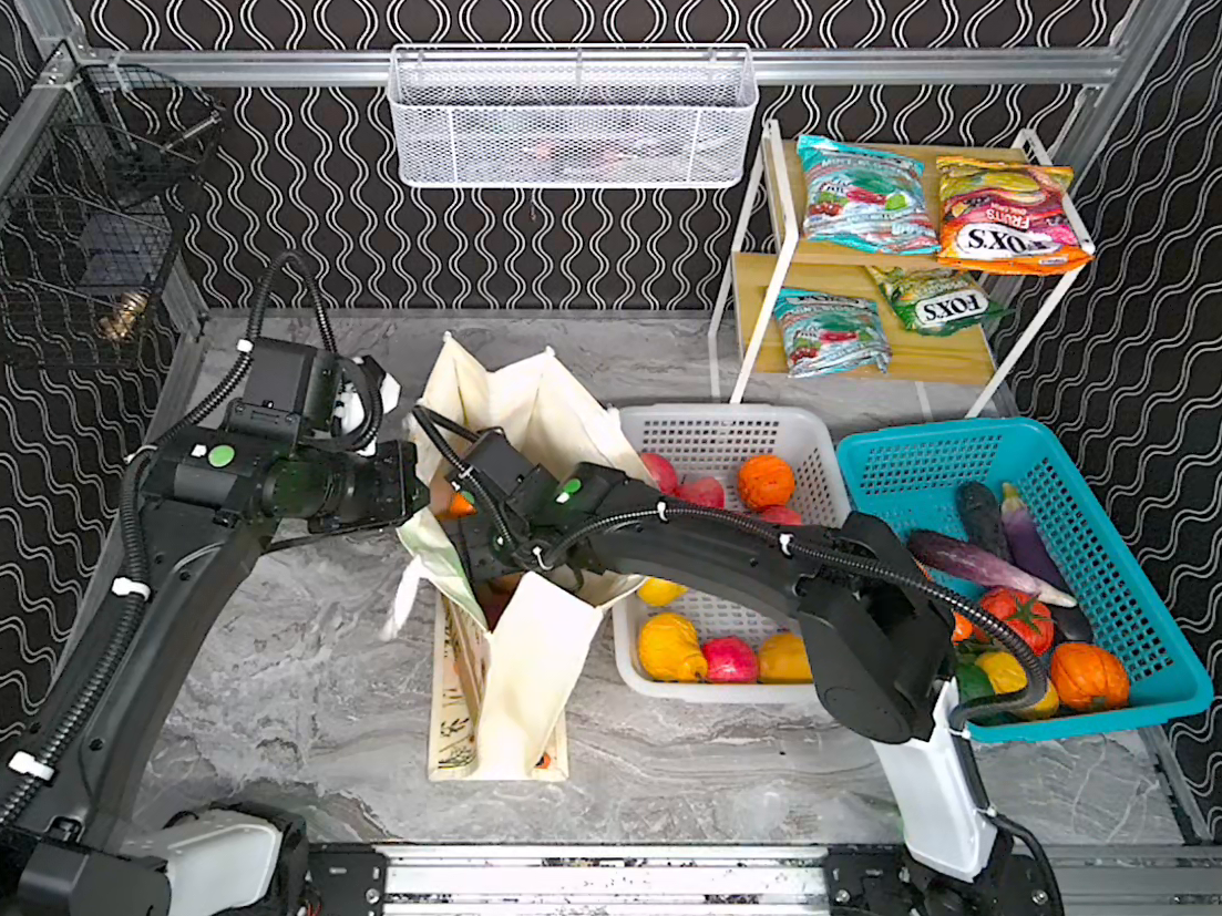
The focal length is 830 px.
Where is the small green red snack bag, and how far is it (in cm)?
(822, 332), 93.3 cm
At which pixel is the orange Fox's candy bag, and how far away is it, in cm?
(994, 216), 80.6 cm
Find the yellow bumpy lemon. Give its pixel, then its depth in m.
(668, 648), 0.847 m
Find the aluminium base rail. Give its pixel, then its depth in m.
(438, 899), 0.771 m
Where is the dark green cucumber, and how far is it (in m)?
(987, 521), 0.974 m
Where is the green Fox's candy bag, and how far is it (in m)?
(933, 301), 0.978 m
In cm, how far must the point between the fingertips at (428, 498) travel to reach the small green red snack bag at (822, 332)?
48.6
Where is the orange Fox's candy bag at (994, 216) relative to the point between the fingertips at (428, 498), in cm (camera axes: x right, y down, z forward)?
54.5, -27.0, 4.8
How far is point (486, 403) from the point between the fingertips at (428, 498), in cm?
12.7
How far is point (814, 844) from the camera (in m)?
0.80
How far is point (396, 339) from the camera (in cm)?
120.7
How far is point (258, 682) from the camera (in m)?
0.89
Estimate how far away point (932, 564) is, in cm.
95.0
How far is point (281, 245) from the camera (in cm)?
117.9
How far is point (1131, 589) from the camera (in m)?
0.85
